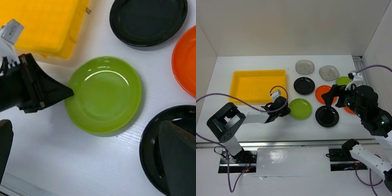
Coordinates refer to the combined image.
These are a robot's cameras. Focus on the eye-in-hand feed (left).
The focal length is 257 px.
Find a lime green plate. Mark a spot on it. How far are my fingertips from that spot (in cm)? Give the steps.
Where the fingertips would meet: at (84, 126), depth ≈ 14.9 cm
Lime green plate: at (103, 94), depth ≈ 48.8 cm
Ahead = object depth - fingertip depth = 48.8 - 14.9 = 33.9 cm
Right of the fingertips ≈ 2.4 cm
Down from the fingertips ≈ -1.8 cm
Total distance = √(ahead² + right² + down²) = √(33.9² + 2.4² + (-1.8)²) = 34.0 cm
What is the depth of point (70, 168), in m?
0.474
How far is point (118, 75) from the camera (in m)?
0.488
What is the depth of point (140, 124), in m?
0.453
